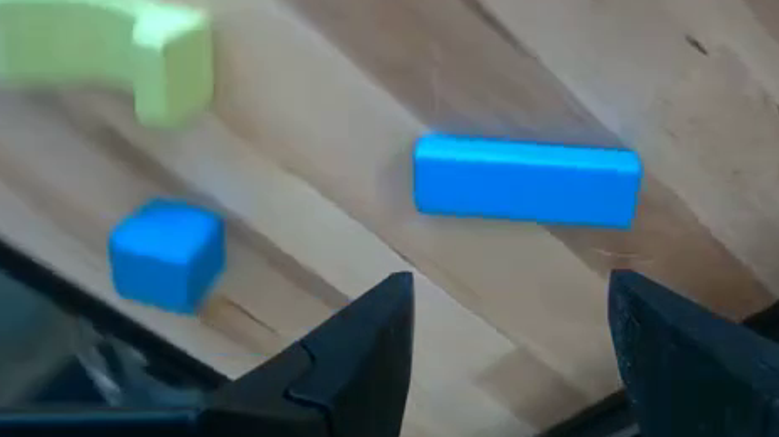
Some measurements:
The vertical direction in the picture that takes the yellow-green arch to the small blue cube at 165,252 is down.
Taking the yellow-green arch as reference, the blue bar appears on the right side in the photo.
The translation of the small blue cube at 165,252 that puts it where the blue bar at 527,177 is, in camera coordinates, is 5.3 inches right, 1.1 inches up and 0.8 inches back.
